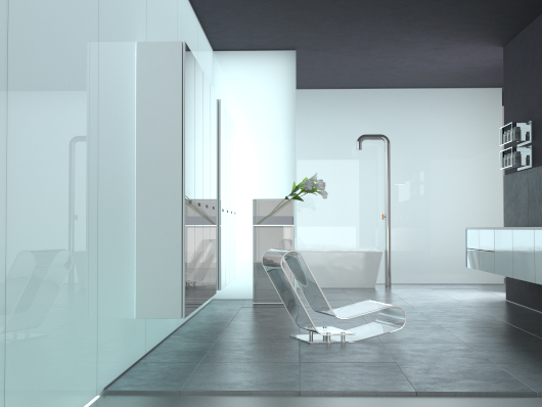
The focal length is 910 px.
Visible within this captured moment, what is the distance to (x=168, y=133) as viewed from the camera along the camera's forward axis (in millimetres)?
7237

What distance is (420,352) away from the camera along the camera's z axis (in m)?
7.86

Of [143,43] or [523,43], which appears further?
[523,43]

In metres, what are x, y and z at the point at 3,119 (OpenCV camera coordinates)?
(-1.18, -0.37, 4.00)

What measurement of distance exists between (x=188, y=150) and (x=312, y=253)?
9041 mm

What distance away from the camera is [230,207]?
39.5 ft

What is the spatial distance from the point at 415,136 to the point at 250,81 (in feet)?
16.0

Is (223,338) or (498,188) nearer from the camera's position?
(223,338)

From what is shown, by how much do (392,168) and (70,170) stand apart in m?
12.8

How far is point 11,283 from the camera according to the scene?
4116 mm

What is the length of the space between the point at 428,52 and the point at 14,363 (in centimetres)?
1094

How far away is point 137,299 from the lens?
23.6ft

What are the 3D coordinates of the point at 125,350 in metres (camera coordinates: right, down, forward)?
(-1.09, 1.10, 6.80)

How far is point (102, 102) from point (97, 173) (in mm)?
500

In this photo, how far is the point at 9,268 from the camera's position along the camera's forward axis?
4.09m

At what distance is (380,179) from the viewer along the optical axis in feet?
57.3

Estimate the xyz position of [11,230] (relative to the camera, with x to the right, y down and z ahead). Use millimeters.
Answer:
(-1178, 123, 4114)

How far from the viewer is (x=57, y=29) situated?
4.90 meters

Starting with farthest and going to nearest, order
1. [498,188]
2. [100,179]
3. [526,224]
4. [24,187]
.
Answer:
[498,188] > [526,224] > [100,179] > [24,187]

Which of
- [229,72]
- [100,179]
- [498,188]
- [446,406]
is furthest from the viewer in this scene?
[498,188]

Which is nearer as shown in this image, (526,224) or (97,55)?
(97,55)

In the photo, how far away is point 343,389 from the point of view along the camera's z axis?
606 cm

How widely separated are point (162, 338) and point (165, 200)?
193cm
